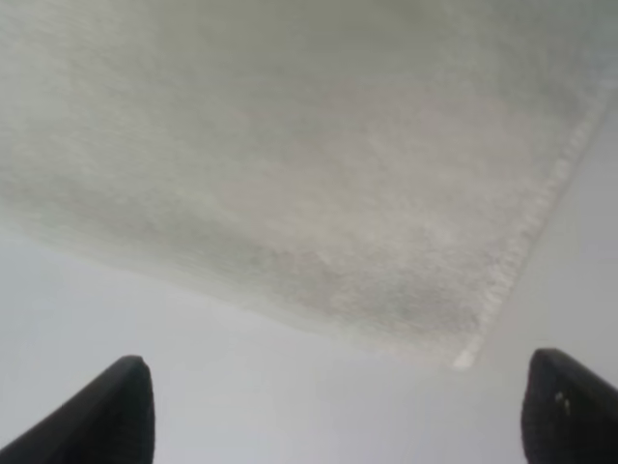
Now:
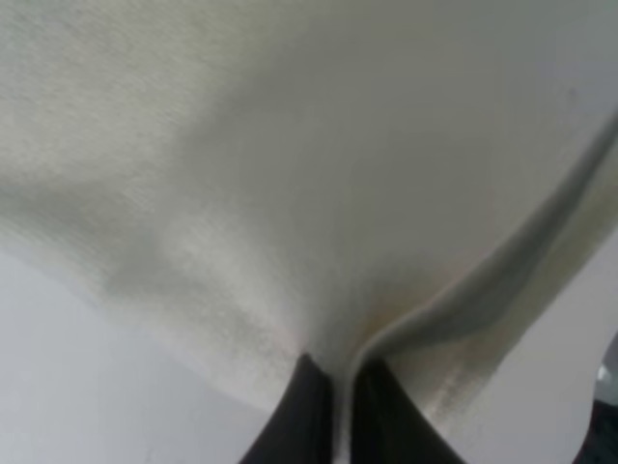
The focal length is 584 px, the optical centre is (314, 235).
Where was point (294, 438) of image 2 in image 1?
on the gripper
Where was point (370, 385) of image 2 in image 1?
on the gripper
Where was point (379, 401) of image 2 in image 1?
on the gripper
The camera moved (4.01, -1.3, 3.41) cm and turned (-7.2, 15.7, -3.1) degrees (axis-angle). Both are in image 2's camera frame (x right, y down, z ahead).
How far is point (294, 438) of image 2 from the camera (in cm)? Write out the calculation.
Match in image 1: it moves with the camera, so can't triangulate
Depth by eye ≈ 8.7 cm
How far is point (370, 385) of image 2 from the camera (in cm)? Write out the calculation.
Match in image 1: it moves with the camera, so can't triangulate
Depth by eye ≈ 10.3 cm
